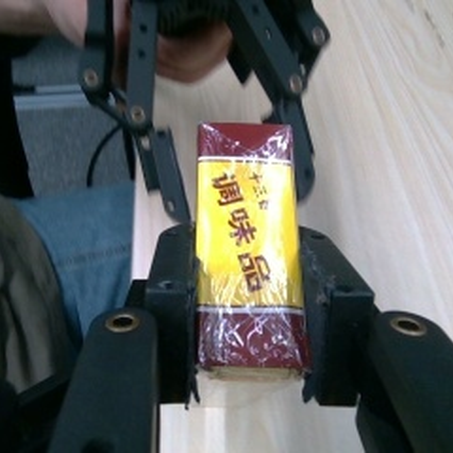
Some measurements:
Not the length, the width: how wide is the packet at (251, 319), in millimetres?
The true width of the packet at (251, 319) is 23mm.
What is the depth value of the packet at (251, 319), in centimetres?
The depth of the packet at (251, 319) is 8.5cm.
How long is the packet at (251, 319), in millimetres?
The real-world length of the packet at (251, 319) comes to approximately 63mm.
